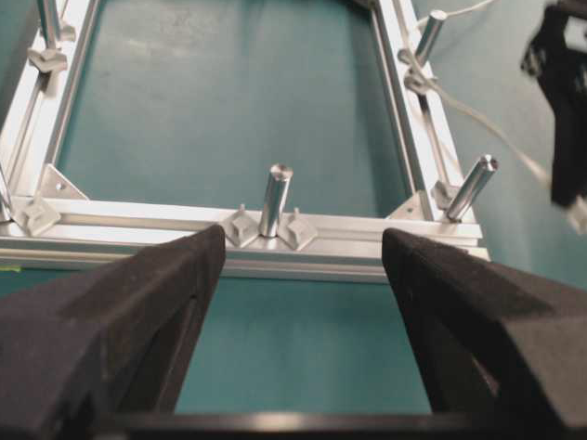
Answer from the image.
[request] Seen from the camera, which is farther off, the spot at pixel [557, 295] or the spot at pixel [541, 105]?
[reply] the spot at pixel [541, 105]
[request] Along the optical axis, what's the offset from the spot at pixel [476, 404] to the spot at pixel [397, 51]?
[reply] ~358 mm
[request] From the camera's point of view, is the spot at pixel [571, 367] or the spot at pixel [165, 142] farther away?
[reply] the spot at pixel [165, 142]
[request] Could you estimate how far the spot at pixel [412, 210] is from the camera?
[reply] ~391 mm
[request] Judging from the image, how far is the spot at pixel [412, 210] from the spot at pixel [571, 367]?
[reply] ~307 mm
[request] For the log: distance between the spot at pixel [476, 404] and the spot at pixel [165, 142]?
[reply] ~339 mm
